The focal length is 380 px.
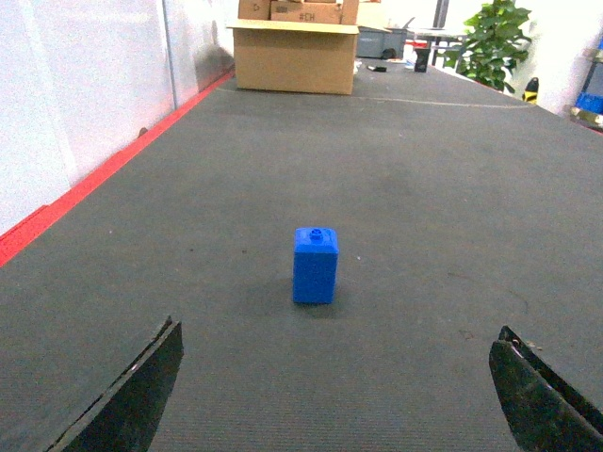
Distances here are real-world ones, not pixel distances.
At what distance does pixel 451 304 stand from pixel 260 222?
0.955ft

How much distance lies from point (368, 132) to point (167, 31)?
648 mm

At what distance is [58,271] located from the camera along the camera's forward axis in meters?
0.45

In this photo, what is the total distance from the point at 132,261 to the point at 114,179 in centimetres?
29.2

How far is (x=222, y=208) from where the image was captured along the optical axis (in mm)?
605

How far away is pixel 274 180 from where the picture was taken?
0.72m

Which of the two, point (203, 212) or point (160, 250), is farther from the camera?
point (203, 212)

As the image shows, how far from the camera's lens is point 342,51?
1.39 meters

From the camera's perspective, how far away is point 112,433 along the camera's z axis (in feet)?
0.24

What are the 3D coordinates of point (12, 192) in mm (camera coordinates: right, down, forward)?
(-425, -62, 540)

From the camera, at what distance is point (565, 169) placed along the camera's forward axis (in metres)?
0.86

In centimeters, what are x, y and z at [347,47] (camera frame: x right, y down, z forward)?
(14.0, -69.3, 138.4)

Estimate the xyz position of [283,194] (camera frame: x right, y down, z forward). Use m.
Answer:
(-0.046, -0.072, 0.662)

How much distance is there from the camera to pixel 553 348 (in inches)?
14.72

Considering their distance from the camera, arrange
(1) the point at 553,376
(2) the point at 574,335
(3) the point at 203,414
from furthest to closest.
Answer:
(2) the point at 574,335, (3) the point at 203,414, (1) the point at 553,376

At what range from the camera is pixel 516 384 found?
0.298ft

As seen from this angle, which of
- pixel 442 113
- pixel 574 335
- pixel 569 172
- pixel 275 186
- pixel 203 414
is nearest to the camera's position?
pixel 203 414

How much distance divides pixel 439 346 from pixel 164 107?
1020 mm

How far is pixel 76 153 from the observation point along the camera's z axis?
0.69 m

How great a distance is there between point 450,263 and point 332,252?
199 mm

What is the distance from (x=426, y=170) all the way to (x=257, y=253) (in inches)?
18.15

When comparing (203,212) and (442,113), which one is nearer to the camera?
(203,212)

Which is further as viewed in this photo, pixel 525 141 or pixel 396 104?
pixel 396 104
